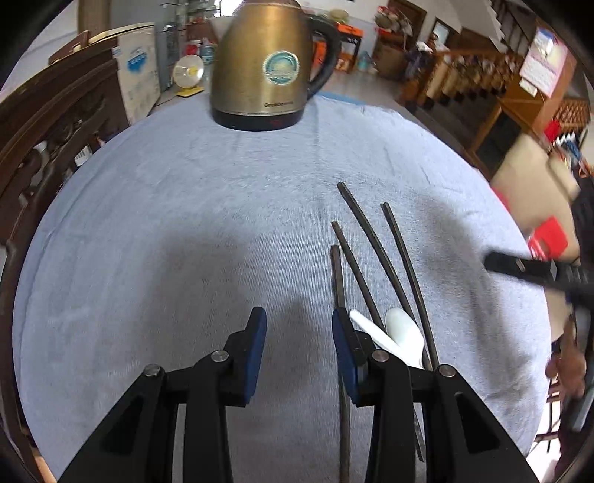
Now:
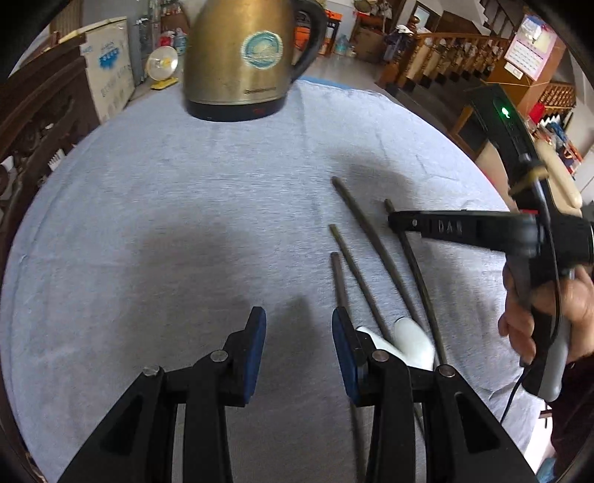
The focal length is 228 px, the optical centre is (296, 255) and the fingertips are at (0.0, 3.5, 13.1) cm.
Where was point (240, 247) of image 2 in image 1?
[249, 241]
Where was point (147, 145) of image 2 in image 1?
[176, 145]
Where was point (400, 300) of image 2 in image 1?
[393, 292]
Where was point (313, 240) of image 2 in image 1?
[316, 234]
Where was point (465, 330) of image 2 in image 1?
[458, 328]
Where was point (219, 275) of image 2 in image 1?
[227, 271]
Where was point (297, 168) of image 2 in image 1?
[308, 173]
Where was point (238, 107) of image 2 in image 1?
[259, 118]
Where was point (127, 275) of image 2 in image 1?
[146, 260]
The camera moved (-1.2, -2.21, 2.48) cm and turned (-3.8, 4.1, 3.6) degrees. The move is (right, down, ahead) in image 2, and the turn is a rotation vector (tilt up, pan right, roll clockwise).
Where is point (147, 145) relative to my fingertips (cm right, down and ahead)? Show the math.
Same point in image 1: (176, 145)
Lens distortion: too large to triangulate
Depth by eye ≈ 20.6 cm
Right of the camera ≈ -17.8 cm
Down from the camera ≈ -13.1 cm
Offset = (right, down, depth) − fingertips = (-17.8, -13.1, 20.6) − (0.0, 3.5, 13.1) = (-17.8, -16.6, 7.5) cm
Between the fingers? no
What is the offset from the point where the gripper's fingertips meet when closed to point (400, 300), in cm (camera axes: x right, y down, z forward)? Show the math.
Same point in image 1: (393, 292)
Lens distortion: small
Corrected for the turn = (393, 292) rotated by (3.8, -4.1, -3.6) degrees = (375, 270)
Parallax in y = 270 − 300 = -30 px
Pixels from centre = 270 − 255 = 15 px
Depth = (focal length × move down − pixels from centre × move ahead) / parallax = (228 × (-2.21) − 15 × 2.48) / (-30) = (-503.88 − 37.2) / (-30) = -541.08 / (-30) = 18.0 cm
Right of the camera ≈ 8.9 cm
Down from the camera ≈ 3.9 cm
Offset = (right, down, depth) − fingertips = (8.9, 3.9, 18.0) − (0.0, 3.5, 13.1) = (8.9, 0.4, 4.9) cm
Between the fingers? no
